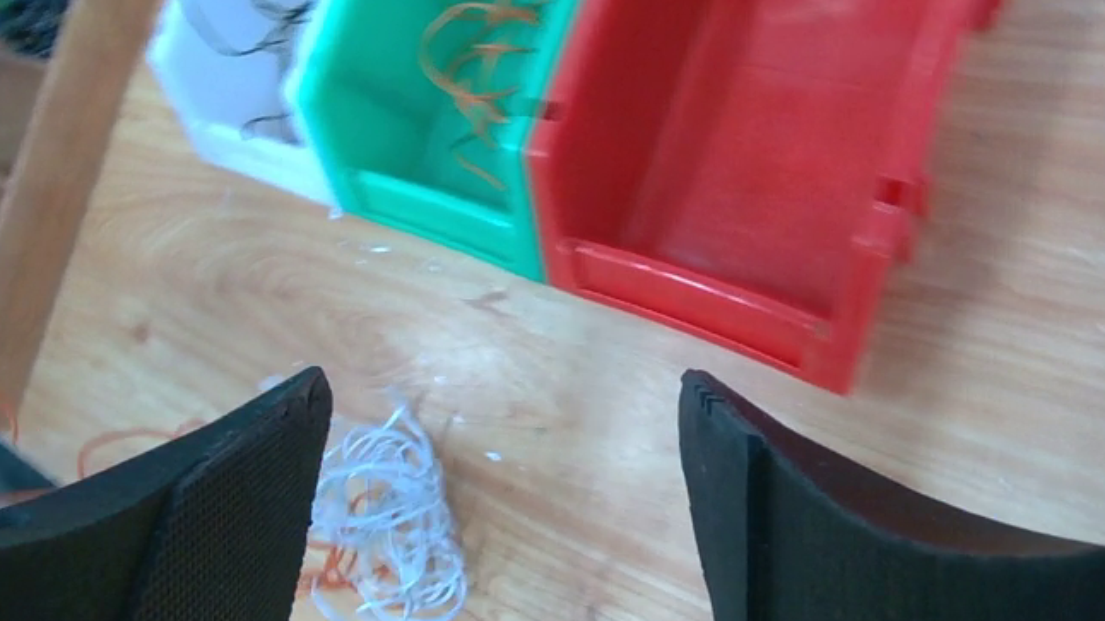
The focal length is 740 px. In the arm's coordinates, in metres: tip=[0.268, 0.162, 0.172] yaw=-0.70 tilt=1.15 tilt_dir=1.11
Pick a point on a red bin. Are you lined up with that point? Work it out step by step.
Red bin: at (785, 2)
Where the gripper would land if lowered straight down: (713, 422)
Offset right in the image ≈ 0.041 m
Offset up in the image ≈ 0.167 m
Image right, in the arm's axes = (cos(yaw), sin(yaw)) = (cos(-0.70), sin(-0.70)) = (0.765, -0.644)
Image up, in the arm's axes = (-sin(yaw), cos(yaw)) = (0.644, 0.765)
Move = offset right × image right + offset up × image up = 0.041 × (0.765, -0.644) + 0.167 × (0.644, 0.765) = (0.139, 0.101) m
New position = tip + move = (0.268, 0.162) + (0.139, 0.101) = (0.407, 0.263) m
Length of the move = √(0.139² + 0.101²) = 0.172 m
Lined up (within 0.02 m)? 0.172 ≥ 0.02, so no
